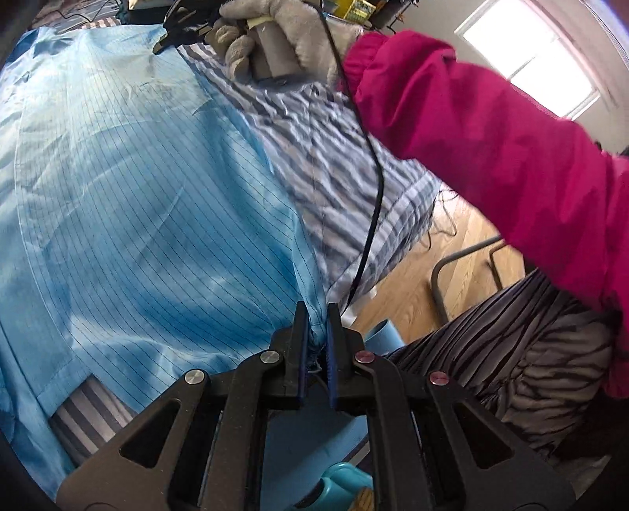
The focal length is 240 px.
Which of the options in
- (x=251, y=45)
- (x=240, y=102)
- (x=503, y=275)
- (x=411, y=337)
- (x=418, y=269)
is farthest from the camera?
(x=503, y=275)

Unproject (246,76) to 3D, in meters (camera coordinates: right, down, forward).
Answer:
(-0.059, -0.149, 0.166)

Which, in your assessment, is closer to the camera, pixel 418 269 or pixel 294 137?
pixel 294 137

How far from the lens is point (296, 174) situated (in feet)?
0.70

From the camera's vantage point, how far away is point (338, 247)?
194 millimetres

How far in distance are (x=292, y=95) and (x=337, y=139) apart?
0.292ft

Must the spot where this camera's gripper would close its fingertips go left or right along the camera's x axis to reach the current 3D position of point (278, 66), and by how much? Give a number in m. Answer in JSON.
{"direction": "left", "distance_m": 0.030}

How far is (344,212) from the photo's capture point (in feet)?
0.70

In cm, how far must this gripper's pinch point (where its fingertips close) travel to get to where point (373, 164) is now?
20.5

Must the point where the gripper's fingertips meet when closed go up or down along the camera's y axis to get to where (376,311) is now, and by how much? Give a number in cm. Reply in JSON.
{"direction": "down", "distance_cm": 11.7}

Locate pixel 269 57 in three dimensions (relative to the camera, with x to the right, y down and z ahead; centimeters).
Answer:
(-3.8, -16.0, 15.4)

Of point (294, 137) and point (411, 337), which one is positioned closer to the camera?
point (294, 137)

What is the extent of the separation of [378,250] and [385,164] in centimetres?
13.3

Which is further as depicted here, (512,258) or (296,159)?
(512,258)

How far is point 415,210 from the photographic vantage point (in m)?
0.26

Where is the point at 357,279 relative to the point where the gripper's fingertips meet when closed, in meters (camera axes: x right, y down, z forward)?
(0.033, -0.011, 0.052)

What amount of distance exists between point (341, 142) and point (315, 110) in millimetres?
63

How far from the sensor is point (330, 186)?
0.22 m

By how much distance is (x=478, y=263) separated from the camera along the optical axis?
0.85 m

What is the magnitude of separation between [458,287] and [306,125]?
741 millimetres

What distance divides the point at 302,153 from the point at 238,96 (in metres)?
0.11

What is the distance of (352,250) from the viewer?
197 millimetres

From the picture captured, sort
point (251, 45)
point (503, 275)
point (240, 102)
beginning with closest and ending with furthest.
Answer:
point (251, 45) < point (240, 102) < point (503, 275)

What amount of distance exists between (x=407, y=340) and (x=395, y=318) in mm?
69

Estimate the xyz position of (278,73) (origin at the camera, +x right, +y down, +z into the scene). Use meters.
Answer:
(-0.029, -0.141, 0.159)

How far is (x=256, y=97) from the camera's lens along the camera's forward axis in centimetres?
24.2

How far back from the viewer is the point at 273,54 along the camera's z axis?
6.05 inches
